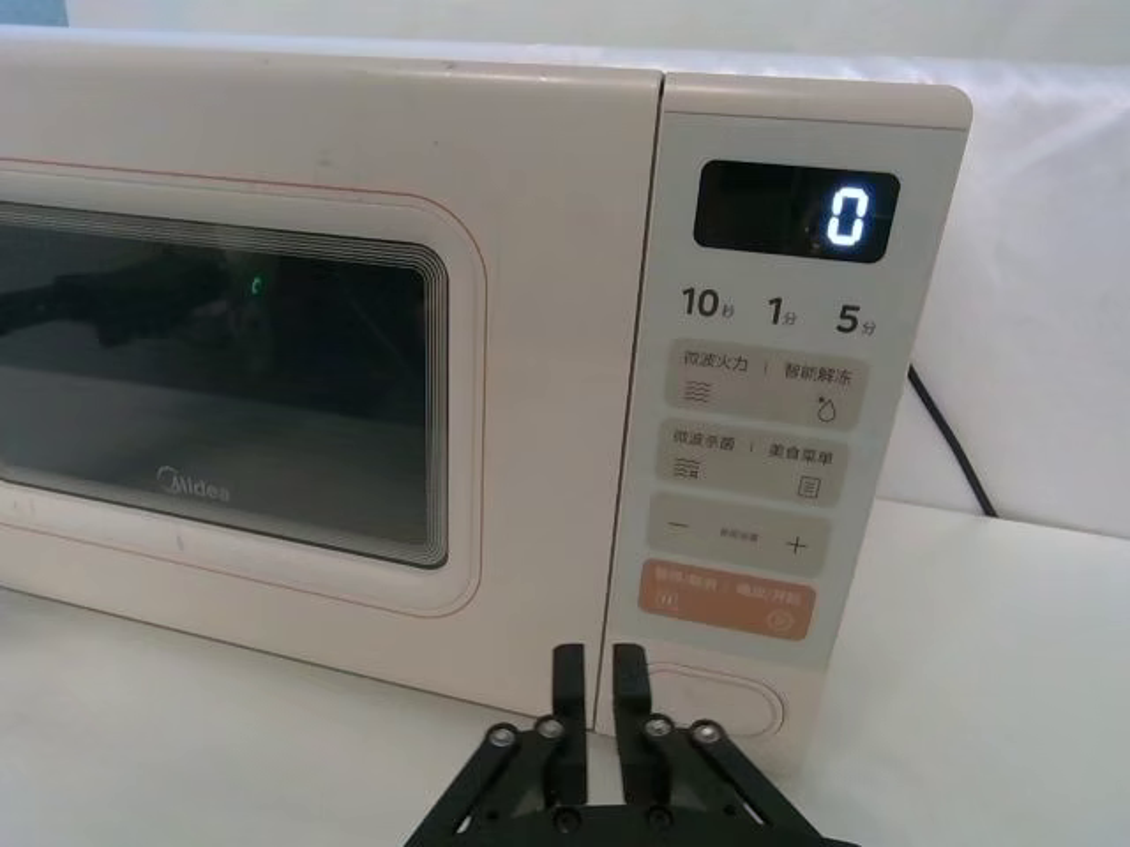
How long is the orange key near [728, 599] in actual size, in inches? 2.3 inches
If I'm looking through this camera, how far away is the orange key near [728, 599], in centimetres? 24.0 centimetres
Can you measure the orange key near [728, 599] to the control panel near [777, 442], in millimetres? 61 millimetres
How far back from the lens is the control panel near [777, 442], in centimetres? 21.5 centimetres
